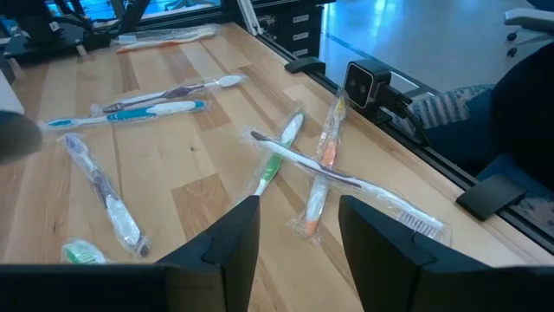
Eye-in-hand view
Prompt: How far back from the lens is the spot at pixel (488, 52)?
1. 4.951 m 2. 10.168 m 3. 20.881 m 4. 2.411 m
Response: 4

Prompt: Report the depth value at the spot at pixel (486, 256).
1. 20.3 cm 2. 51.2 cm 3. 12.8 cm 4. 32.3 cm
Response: 1

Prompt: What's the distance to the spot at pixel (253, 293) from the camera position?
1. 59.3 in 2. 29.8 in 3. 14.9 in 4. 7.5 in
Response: 4

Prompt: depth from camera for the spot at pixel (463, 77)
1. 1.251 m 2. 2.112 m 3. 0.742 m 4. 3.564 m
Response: 2

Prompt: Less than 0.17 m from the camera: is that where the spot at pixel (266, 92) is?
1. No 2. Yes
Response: 1

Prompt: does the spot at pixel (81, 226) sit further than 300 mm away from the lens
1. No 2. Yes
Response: 1

